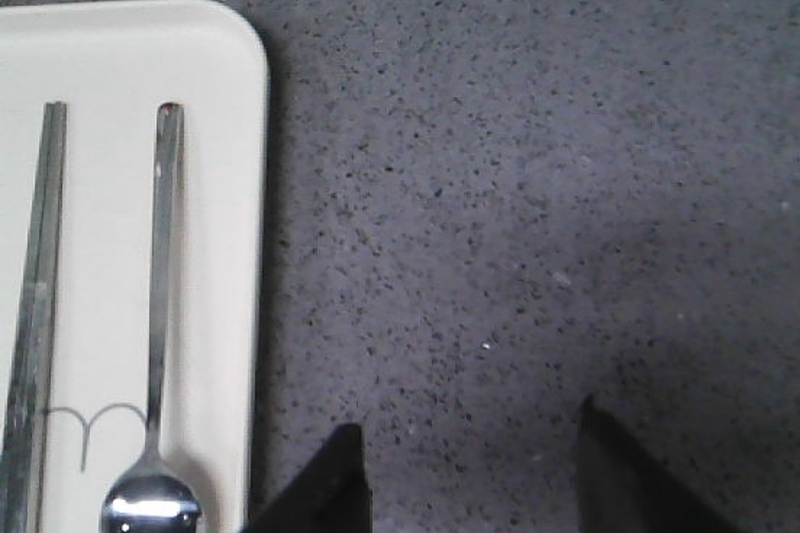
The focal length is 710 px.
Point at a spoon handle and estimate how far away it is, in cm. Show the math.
Pixel: (168, 139)
Edge pixels: (150, 451), (171, 102)
Apparent size = √((171 − 150)² + (451 − 102)²) = 350 px
Actual size ≈ 13.4 cm
Depth = focal length × actual size ÷ apparent size = 710 × 13.4 ÷ 350 = 27.2 cm
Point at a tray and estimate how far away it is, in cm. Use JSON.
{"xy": [110, 58], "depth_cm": 29.2}
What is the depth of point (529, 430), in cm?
25.0
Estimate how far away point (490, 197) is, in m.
0.273
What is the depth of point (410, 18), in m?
0.294
